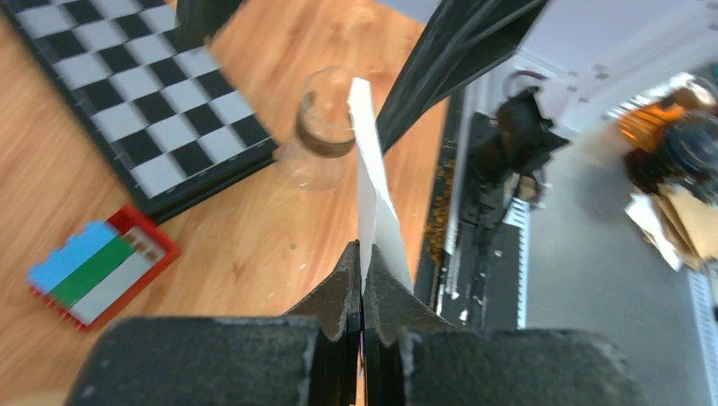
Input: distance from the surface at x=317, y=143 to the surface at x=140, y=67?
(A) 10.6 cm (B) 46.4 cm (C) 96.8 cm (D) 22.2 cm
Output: (D)
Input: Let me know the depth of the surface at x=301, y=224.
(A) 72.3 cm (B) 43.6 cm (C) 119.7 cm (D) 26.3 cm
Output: (B)
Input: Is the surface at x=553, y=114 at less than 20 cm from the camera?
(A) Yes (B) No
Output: (B)
